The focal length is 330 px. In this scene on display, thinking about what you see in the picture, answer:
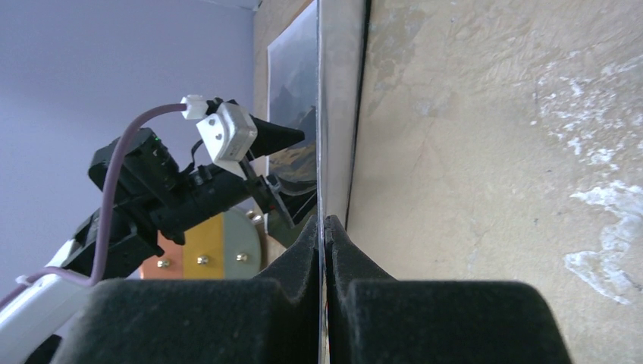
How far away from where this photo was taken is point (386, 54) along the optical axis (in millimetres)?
331

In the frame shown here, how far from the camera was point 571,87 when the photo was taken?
0.590ft

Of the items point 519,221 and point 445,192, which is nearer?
point 519,221

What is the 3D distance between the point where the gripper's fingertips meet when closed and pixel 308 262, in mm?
60

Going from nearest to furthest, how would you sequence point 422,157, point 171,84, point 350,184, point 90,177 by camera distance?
1. point 422,157
2. point 90,177
3. point 350,184
4. point 171,84

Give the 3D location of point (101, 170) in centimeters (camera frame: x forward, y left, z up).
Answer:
(30.9, 21.4, 1.6)

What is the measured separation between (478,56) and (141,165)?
0.306 m

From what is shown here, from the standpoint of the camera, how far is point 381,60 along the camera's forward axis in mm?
338

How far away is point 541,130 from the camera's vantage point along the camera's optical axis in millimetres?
195

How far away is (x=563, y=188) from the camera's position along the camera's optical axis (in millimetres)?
184

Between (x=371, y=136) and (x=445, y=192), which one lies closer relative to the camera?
(x=445, y=192)

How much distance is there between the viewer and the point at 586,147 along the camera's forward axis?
17.4 cm

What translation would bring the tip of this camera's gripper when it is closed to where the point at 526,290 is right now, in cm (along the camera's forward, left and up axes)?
(-11.6, -2.2, 0.4)

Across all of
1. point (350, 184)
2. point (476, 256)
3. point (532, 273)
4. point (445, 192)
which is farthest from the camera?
point (350, 184)

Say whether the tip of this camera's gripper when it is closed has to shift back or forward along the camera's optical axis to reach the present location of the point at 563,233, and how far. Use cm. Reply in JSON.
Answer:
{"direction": "forward", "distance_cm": 3.5}

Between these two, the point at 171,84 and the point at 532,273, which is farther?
the point at 171,84

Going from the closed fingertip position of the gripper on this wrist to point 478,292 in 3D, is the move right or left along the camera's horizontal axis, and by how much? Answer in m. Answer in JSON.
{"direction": "right", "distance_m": 0.017}

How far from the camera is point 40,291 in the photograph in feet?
1.117

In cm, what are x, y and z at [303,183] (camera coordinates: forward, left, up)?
(37.9, 2.7, 0.4)

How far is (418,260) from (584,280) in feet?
0.435

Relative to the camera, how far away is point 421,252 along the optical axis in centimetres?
28.9

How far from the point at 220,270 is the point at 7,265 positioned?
434mm

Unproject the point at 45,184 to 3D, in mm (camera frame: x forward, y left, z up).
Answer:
(690, 598, 6)

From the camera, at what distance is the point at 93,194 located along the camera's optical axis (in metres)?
0.726

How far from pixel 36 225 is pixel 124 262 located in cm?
52.0

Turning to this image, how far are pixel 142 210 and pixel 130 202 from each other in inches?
0.61

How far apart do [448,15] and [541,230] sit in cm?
17.5
